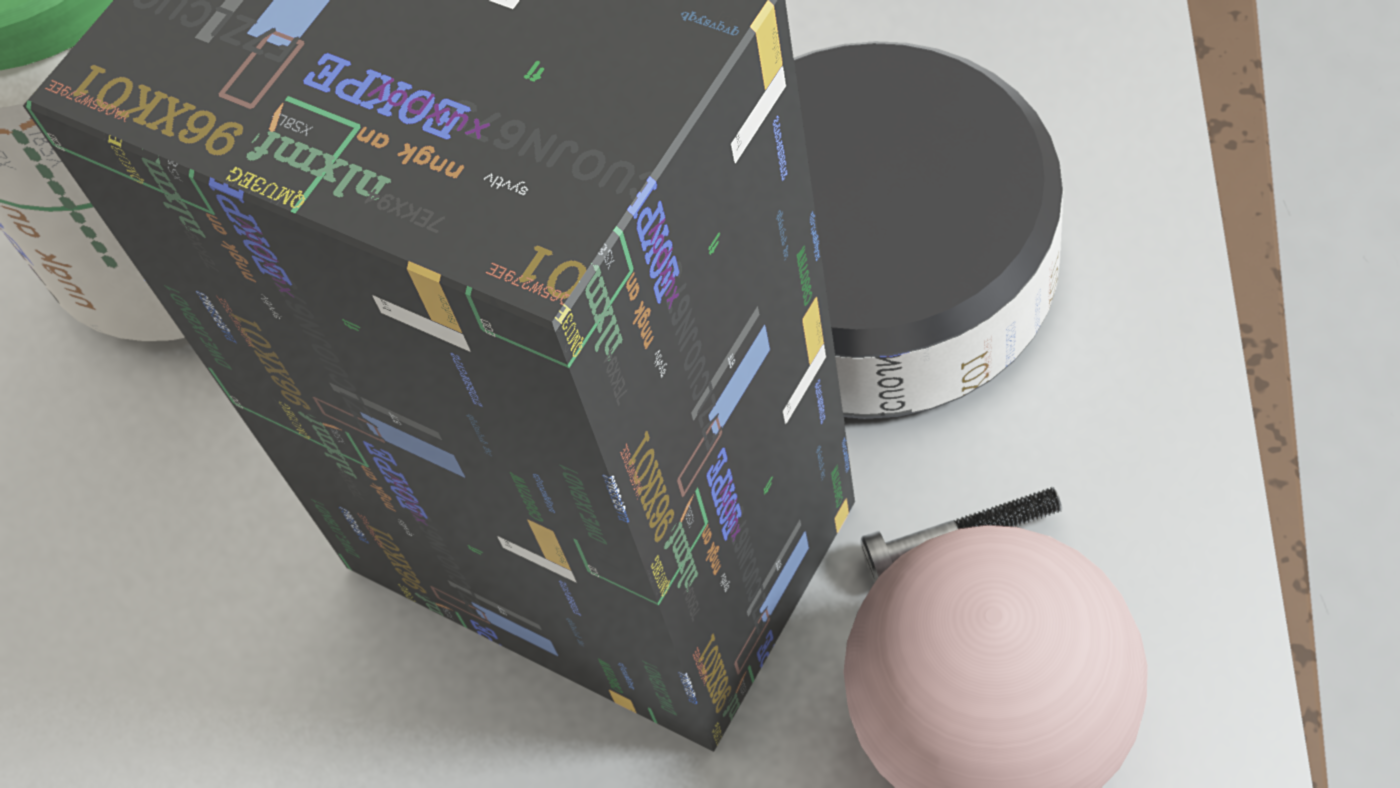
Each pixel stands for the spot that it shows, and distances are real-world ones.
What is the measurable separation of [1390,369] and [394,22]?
1.365m

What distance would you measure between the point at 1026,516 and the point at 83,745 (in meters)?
0.208

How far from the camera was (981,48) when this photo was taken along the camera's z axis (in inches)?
18.46

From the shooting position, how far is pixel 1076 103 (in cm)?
45.7

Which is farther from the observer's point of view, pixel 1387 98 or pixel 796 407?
pixel 1387 98

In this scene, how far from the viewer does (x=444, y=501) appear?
33.6 centimetres

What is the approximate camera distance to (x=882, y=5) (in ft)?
1.576

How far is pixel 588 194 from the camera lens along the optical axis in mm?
255

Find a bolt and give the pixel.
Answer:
(995, 515)

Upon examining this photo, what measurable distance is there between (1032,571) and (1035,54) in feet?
0.571

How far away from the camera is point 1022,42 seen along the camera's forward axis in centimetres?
46.8

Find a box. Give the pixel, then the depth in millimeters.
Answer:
(500,303), 248 millimeters

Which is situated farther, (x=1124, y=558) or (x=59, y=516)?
(x=59, y=516)

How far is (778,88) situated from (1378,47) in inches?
60.00

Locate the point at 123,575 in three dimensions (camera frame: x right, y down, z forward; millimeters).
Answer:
(-131, 41, 426)

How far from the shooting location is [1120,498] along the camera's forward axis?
0.403m

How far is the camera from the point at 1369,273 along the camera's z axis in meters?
1.550

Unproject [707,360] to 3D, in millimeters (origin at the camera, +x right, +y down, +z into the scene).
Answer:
(1, -5, 298)
